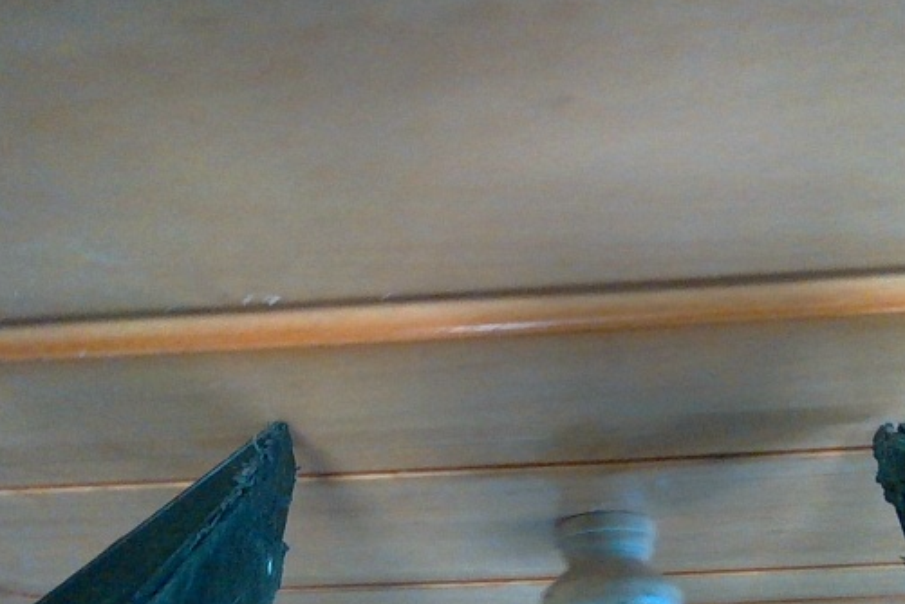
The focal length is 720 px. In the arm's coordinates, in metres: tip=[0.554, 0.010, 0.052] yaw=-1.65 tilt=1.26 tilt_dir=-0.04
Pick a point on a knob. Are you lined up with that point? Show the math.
Knob: pixel (609, 597)
Where the gripper would land if it went straight down: (576, 441)
Offset right in the picture ≈ 0.004 m
Offset up in the picture ≈ -0.007 m
Picture right, in the arm's axes = (cos(yaw), sin(yaw)) = (cos(-1.65), sin(-1.65)) = (-0.079, -0.997)
Picture up, in the arm's axes = (-sin(yaw), cos(yaw)) = (0.997, -0.079)
Move = offset right * picture right + offset up * picture up = 0.004 * (-0.079, -0.997) + (-0.007) * (0.997, -0.079) = (-0.007, -0.003) m
New position = tip + move = (0.554, 0.010) + (-0.007, -0.003) = (0.547, 0.007) m
Distance to move = sqrt((-0.007)^2 + (-0.003)^2) = 0.008 m
Lined up (within 0.02 m)? 0.008 < 0.02, so yes
